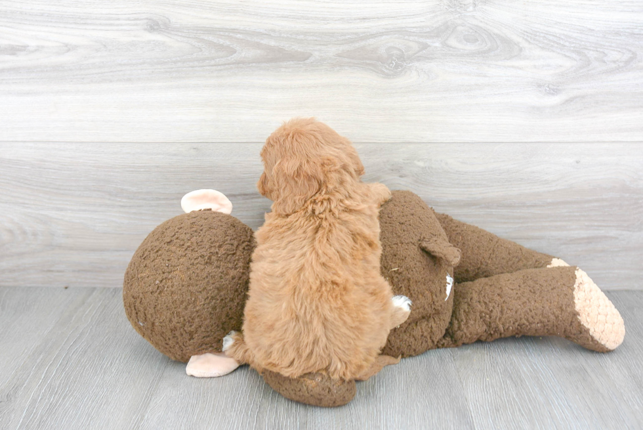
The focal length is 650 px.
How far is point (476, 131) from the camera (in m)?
0.847
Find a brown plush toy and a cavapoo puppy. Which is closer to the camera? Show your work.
Brown plush toy: pixel (414, 269), depth ≈ 73.0 cm
Cavapoo puppy: pixel (316, 262), depth ≈ 65.4 cm
Comparison: 65.4 < 73.0
Closer to the camera: cavapoo puppy
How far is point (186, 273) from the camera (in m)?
0.721
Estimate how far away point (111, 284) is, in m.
0.959
